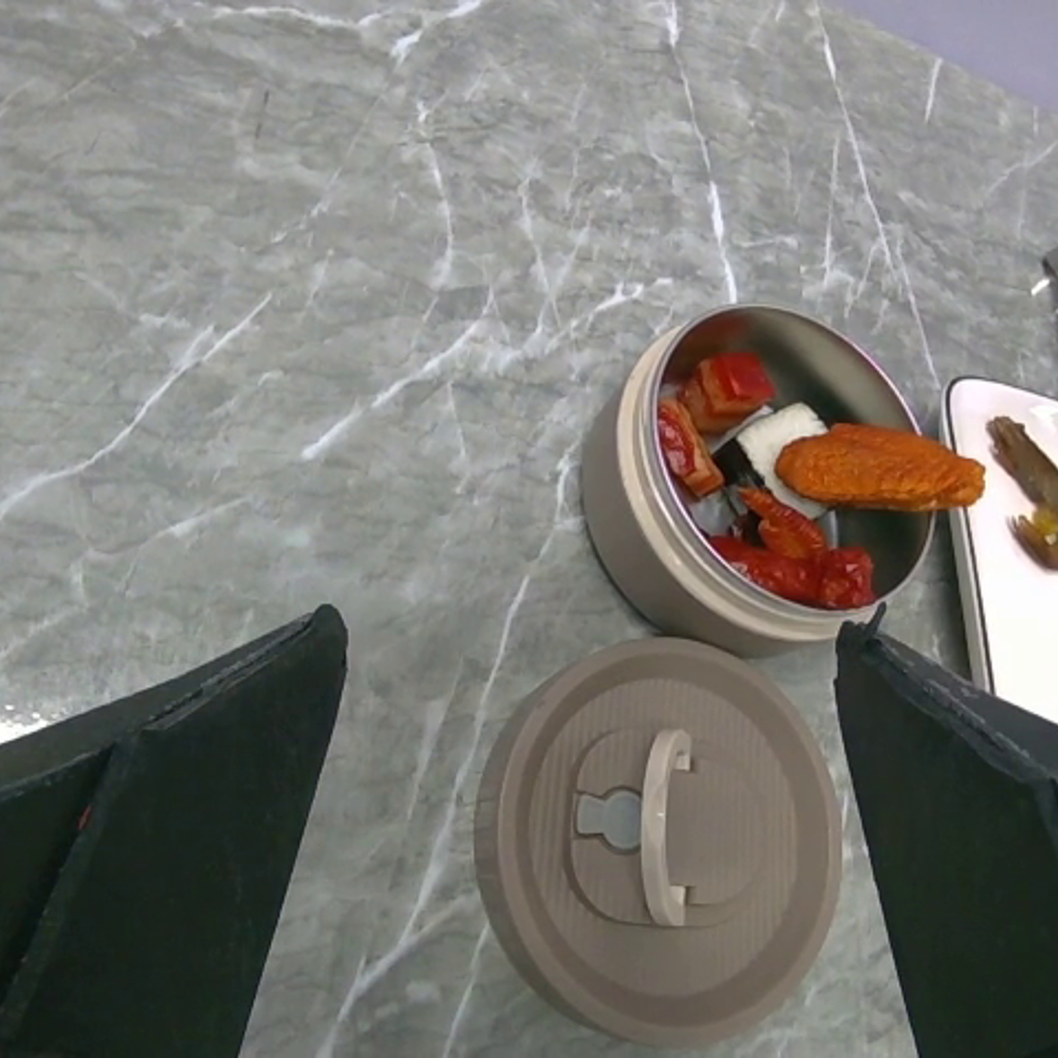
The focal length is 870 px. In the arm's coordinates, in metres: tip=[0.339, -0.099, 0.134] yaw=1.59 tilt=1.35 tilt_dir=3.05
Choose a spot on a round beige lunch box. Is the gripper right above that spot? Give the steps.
Round beige lunch box: at (660, 560)
Spot straight below the gripper: (418, 754)
Error right in the picture ≈ 0.057 m
Error up in the picture ≈ 0.055 m
Picture right, in the arm's axes = (cos(yaw), sin(yaw)) = (cos(1.59), sin(1.59)) = (-0.019, 1.000)
Picture up, in the arm's axes = (-sin(yaw), cos(yaw)) = (-1.000, -0.019)
Move = error right * picture right + error up * picture up = 0.057 * (-0.019, 1.000) + 0.055 * (-1.000, -0.019) = (-0.056, 0.056) m
Goal = tip + move = (0.339, -0.099) + (-0.056, 0.056) = (0.283, -0.043) m
Distance to move = sqrt((-0.056)^2 + 0.056^2) = 0.079 m
Lined up (within 0.02 m)? 0.079 >= 0.02, so no
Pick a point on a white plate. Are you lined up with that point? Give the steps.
White plate: at (1043, 627)
Spot straight below the gripper: (418, 754)
Error right in the picture ≈ 0.255 m
Error up in the picture ≈ 0.073 m
Picture right, in the arm's axes = (cos(yaw), sin(yaw)) = (cos(1.59), sin(1.59)) = (-0.019, 1.000)
Picture up, in the arm's axes = (-sin(yaw), cos(yaw)) = (-1.000, -0.019)
Move = error right * picture right + error up * picture up = 0.255 * (-0.019, 1.000) + 0.073 * (-1.000, -0.019) = (-0.078, 0.254) m
Goal = tip + move = (0.339, -0.099) + (-0.078, 0.254) = (0.261, 0.155) m
Distance to move = sqrt((-0.078)^2 + 0.254^2) = 0.266 m
Lined up (within 0.02 m)? 0.266 >= 0.02, so no
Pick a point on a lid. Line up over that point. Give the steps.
Lid: at (660, 814)
Spot straight below the gripper: (418, 754)
Error right in the picture ≈ 0.058 m
Error up in the picture ≈ -0.017 m
Picture right, in the arm's axes = (cos(yaw), sin(yaw)) = (cos(1.59), sin(1.59)) = (-0.019, 1.000)
Picture up, in the arm's axes = (-sin(yaw), cos(yaw)) = (-1.000, -0.019)
Move = error right * picture right + error up * picture up = 0.058 * (-0.019, 1.000) + (-0.017) * (-1.000, -0.019) = (0.016, 0.058) m
Goal = tip + move = (0.339, -0.099) + (0.016, 0.058) = (0.355, -0.041) m
Distance to move = sqrt(0.016^2 + 0.058^2) = 0.060 m
Lined up already (within 0.02 m)? 0.060 >= 0.02, so no
